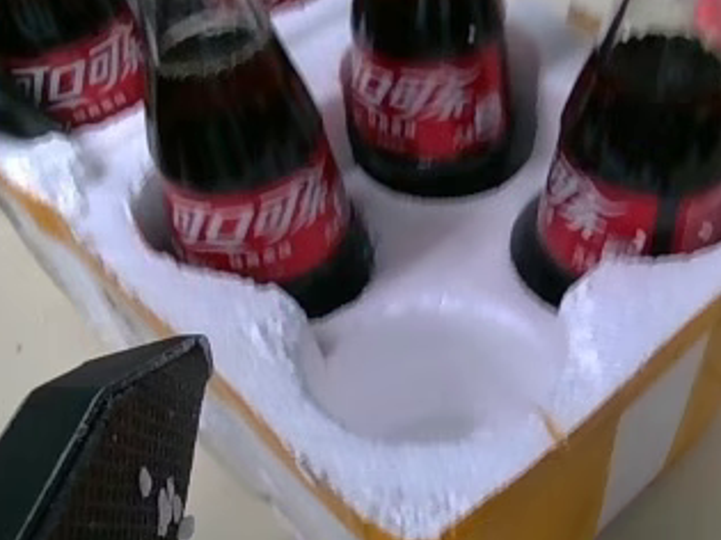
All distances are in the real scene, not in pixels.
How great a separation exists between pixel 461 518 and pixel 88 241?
136mm

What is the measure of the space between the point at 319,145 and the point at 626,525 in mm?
157

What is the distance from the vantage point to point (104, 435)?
72mm

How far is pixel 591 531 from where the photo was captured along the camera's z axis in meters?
0.264

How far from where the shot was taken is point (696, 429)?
0.283 metres

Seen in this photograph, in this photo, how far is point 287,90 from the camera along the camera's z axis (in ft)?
0.764

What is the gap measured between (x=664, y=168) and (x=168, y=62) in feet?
0.407

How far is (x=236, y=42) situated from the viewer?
0.218 metres

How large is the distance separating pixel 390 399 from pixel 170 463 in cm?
15.5

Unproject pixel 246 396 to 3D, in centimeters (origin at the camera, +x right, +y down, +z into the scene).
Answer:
(-2.7, 3.1, 21.5)

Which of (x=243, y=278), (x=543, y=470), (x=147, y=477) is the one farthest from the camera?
(x=243, y=278)

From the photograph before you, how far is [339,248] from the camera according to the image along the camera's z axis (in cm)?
26.4

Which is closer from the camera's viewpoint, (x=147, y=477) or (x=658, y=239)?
(x=147, y=477)

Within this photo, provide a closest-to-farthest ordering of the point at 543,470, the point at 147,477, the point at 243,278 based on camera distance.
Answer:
1. the point at 147,477
2. the point at 543,470
3. the point at 243,278

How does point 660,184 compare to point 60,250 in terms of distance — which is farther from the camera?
point 60,250

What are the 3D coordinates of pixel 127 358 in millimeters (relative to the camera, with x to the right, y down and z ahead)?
(-23, 9, 87)

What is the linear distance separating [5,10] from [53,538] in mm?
244

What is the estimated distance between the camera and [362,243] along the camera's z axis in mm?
277

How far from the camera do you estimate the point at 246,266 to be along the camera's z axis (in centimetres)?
25.0

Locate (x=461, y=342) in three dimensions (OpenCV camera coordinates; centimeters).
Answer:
(2.9, 2.1, 25.6)

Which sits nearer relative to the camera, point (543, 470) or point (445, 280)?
point (543, 470)

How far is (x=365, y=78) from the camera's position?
28.0 cm

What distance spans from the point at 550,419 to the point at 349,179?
12.6cm
